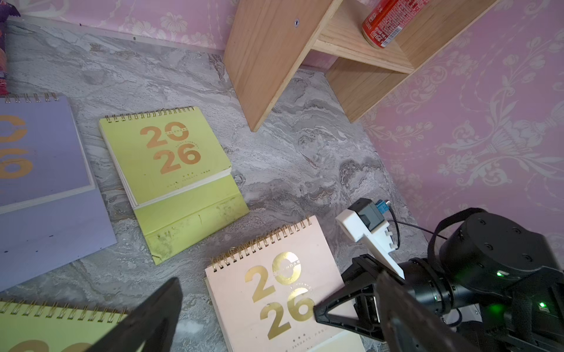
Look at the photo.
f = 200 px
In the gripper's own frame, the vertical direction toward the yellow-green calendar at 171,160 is down.
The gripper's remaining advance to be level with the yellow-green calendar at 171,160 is 22.6 centimetres.
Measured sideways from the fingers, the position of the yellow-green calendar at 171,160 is 17.2 centimetres to the left.
